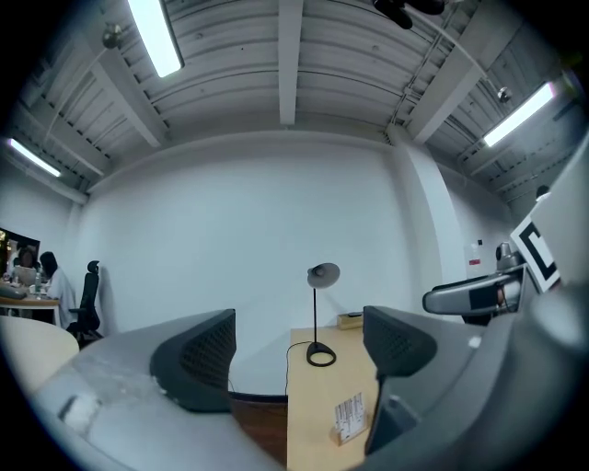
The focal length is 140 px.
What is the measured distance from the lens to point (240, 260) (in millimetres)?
1029

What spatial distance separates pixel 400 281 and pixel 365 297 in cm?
39.6

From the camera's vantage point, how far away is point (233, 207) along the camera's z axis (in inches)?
43.94

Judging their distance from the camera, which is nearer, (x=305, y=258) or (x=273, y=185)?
(x=305, y=258)

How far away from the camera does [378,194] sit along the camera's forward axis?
1.245m

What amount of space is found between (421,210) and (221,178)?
1.970 meters

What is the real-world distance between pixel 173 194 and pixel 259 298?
134.4 centimetres

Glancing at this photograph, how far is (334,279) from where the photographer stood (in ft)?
1.951

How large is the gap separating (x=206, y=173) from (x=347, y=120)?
1728 millimetres

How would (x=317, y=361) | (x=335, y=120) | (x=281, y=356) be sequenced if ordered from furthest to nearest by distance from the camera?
(x=335, y=120) → (x=281, y=356) → (x=317, y=361)

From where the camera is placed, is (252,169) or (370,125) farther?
(370,125)

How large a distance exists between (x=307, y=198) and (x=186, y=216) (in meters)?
1.126

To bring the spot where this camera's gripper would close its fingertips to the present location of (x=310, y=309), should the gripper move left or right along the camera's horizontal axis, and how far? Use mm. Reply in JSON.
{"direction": "right", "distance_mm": 85}

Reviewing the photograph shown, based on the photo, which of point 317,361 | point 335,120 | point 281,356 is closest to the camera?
point 317,361

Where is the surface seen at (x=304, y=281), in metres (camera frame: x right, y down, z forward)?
(0.044, 0.321, 1.029)

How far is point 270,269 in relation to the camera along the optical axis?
1031 millimetres

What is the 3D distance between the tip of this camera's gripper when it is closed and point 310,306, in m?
0.996

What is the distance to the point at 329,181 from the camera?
122.9 centimetres

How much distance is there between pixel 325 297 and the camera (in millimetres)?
1014

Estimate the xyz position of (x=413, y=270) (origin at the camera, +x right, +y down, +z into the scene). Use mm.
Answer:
(1114, 302, 1106)

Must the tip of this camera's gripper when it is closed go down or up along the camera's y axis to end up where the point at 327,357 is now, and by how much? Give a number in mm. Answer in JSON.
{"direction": "down", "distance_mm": 520}

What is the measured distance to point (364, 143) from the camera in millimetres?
1318

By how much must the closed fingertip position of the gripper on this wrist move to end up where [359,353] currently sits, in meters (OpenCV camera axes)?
(0.297, 0.518, 0.438)

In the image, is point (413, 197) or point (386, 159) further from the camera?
point (386, 159)

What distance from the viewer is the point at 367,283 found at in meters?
1.056

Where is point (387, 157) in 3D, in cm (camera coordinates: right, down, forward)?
(108.9, -100.1, 138.1)

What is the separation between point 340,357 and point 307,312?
0.460 metres
